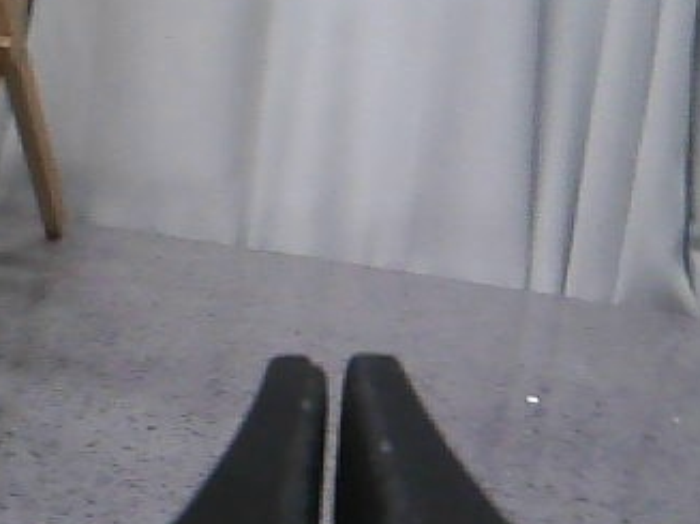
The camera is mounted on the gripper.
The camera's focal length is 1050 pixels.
Find the distance between pixel [613, 221] and the camera.
[A] 261 mm
[B] 1181 mm
[C] 714 mm
[D] 432 mm
Answer:
[C]
is pixel [185, 364] nearer to camera compared to pixel [397, 480]
[A] No
[B] Yes
Answer:
[A]
Need depth of pixel [611, 437] from the camera.
[A] 738 mm
[B] 511 mm
[C] 1066 mm
[D] 354 mm
Answer:
[B]
Quick check: how far is pixel [37, 112] from pixel [613, 221]?
[A] 566 mm
[B] 380 mm
[C] 255 mm
Answer:
[B]
nearer the camera? pixel [677, 510] or pixel [37, 112]
[A] pixel [37, 112]
[B] pixel [677, 510]
Answer:
[B]
How far into the scene is pixel [153, 93], counting from the camera?
[A] 6950 mm
[B] 1513 mm
[C] 706 mm
[D] 3242 mm
Answer:
[C]
Distance from pixel [185, 364] to pixel [153, 93]?
[A] 152 mm
[B] 254 mm
Answer:
[B]
Using depth, how far is pixel [677, 510] from pixel [397, 480]?
[A] 241 mm
[B] 628 mm
[C] 389 mm
Answer:
[C]
